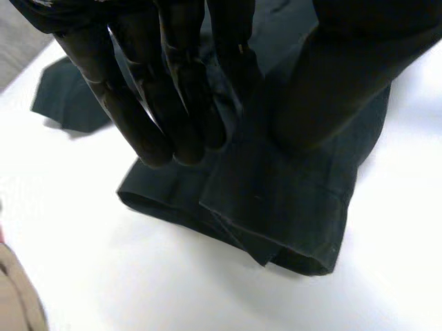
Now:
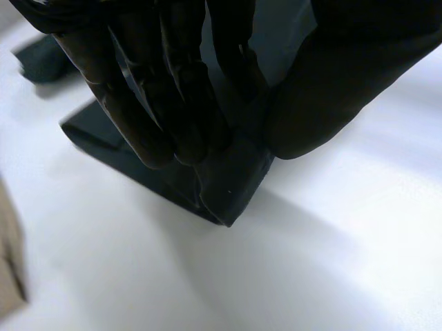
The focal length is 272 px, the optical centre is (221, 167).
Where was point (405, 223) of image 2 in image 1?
[422, 250]
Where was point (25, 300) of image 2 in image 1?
out of view
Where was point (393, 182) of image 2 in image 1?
[401, 207]
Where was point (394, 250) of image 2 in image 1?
[417, 282]
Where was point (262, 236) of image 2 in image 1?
[282, 283]
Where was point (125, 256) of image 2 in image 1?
[148, 321]
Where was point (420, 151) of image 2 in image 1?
[421, 170]
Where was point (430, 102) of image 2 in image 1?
[421, 117]
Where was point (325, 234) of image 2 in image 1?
[344, 273]
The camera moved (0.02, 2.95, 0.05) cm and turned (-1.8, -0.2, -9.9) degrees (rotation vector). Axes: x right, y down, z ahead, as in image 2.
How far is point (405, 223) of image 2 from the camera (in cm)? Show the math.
Match in image 1: (422, 250)
Lens distortion: small
Corrected for the turn = (422, 250) rotated by (1.8, 0.2, 9.9) degrees = (405, 274)
Parallax in y = 274 - 223 = 51 px
Pixels from centre = 274 - 167 = 107 px
Depth = (focal length * move down - pixels from centre * move ahead) / parallax = (272 * 2.95 - 107 * 0.05) / 51 = (802.4 - 5.35) / 51 = 797.05 / 51 = 15.6 cm
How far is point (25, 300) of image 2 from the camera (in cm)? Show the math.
Match in image 1: out of view, so can't triangulate
Estimated depth ≈ 19.7 cm
